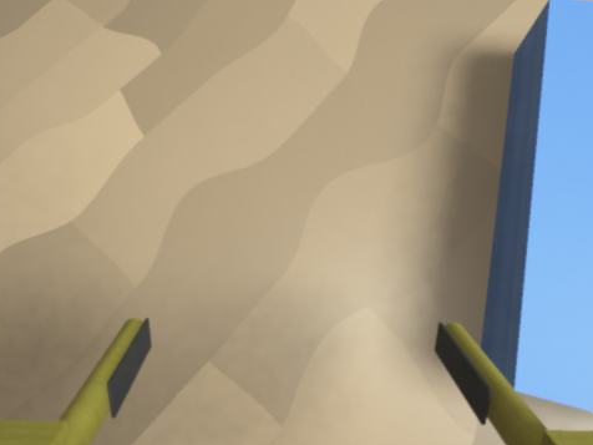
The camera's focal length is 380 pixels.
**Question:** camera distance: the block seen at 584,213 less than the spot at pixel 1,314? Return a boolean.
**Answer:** True

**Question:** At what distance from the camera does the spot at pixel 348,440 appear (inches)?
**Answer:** Roughly 6 inches.

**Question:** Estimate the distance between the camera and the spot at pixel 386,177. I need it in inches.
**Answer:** Roughly 7 inches.

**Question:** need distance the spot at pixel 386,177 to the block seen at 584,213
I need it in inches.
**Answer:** Roughly 3 inches.

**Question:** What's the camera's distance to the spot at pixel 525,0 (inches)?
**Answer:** Roughly 8 inches.

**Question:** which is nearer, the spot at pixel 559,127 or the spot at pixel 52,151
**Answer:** The spot at pixel 559,127.

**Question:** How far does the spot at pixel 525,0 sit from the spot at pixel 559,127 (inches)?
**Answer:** Roughly 4 inches.

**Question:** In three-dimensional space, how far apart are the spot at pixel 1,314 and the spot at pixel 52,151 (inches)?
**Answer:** Roughly 3 inches.

